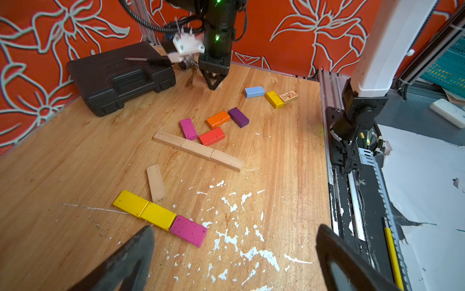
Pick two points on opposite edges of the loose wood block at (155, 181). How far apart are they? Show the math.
Real size ≈ 7.8 cm
Opposite edges: (152, 165), (160, 202)
Apparent size = √((160 − 152)² + (202 − 165)²) = 38 px
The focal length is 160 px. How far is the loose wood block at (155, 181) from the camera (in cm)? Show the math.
Depth = focal length × real size / apparent size = 160 × 7.8 / 38 = 32.8 cm
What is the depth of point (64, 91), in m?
0.468
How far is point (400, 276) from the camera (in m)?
0.280
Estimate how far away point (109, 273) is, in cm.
6.3
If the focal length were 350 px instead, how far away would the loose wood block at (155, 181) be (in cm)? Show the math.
Depth = focal length × real size / apparent size = 350 × 7.8 / 38 = 71.8 cm
